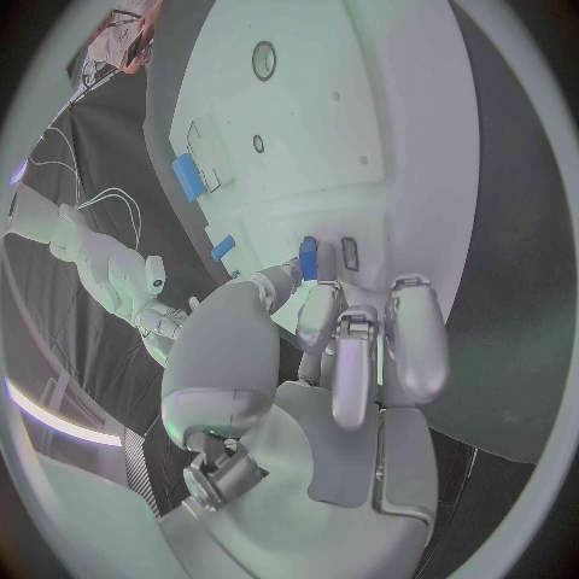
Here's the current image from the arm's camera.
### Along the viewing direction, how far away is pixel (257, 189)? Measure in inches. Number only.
5.8

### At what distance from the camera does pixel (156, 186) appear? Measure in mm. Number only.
671

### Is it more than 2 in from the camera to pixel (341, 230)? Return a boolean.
True

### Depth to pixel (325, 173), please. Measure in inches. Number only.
3.6

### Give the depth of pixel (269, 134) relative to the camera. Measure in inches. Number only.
3.9

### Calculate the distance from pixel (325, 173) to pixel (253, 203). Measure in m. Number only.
0.098

